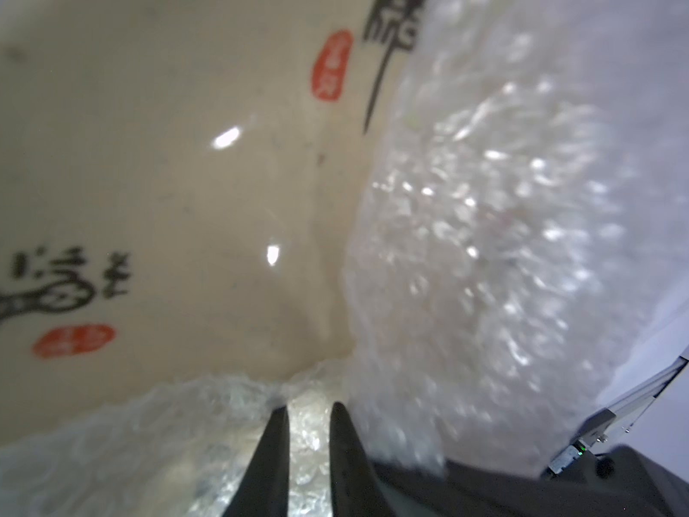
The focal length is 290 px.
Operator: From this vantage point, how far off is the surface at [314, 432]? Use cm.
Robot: That's 9.8 cm.
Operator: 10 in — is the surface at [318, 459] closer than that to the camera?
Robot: Yes.
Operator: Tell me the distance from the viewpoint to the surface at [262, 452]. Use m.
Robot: It's about 0.071 m away.
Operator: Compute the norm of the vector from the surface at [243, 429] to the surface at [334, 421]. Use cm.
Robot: Estimated: 2.7 cm.
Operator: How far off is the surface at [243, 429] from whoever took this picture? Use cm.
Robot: The depth is 8.4 cm.
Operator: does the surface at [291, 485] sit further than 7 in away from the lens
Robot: No.
